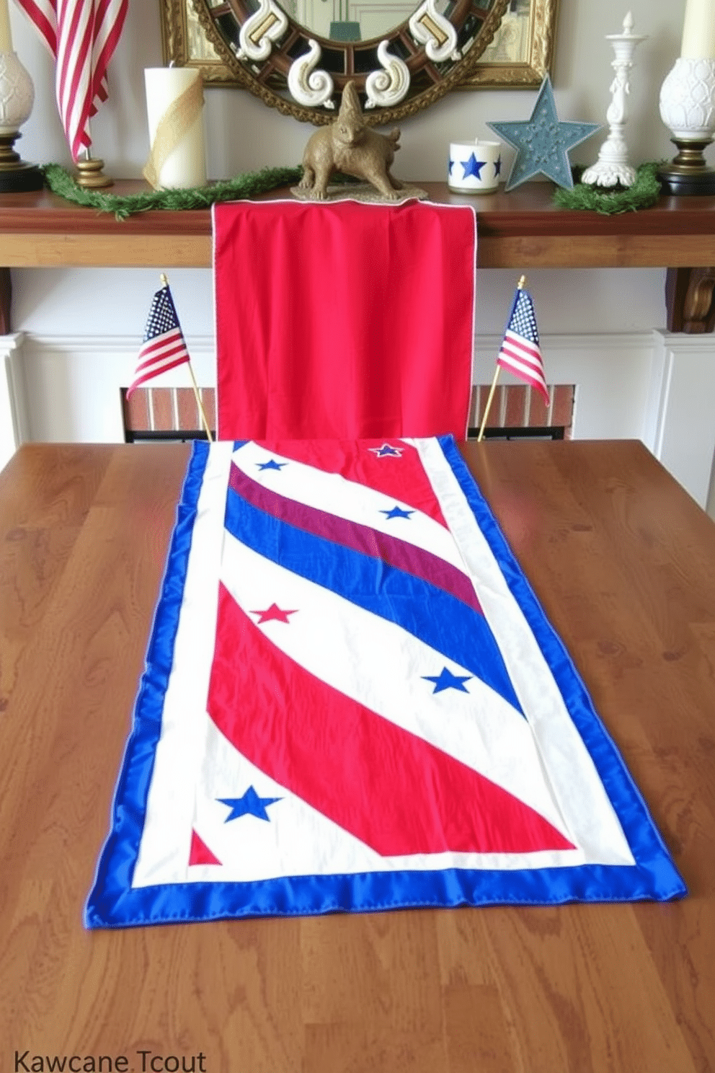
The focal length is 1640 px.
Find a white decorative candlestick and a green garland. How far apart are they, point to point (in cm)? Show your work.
White decorative candlestick: at (618, 115), depth ≈ 207.2 cm
Green garland: at (167, 197), depth ≈ 197.9 cm
Offset across the image ≈ 57.3 cm
Depth offset = 207.2 - 197.9 = 9.3 cm
Straight-line distance = √(offset across the image² + depth offset²) = √(57.3² + 9.3²) = 58.0 cm
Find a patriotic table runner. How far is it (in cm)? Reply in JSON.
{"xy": [360, 707], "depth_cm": 132.0}
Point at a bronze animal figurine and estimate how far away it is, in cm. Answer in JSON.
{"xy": [349, 151], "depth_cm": 198.4}
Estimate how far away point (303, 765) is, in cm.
127.1
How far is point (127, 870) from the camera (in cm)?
119.8
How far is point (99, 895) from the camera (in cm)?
118.2
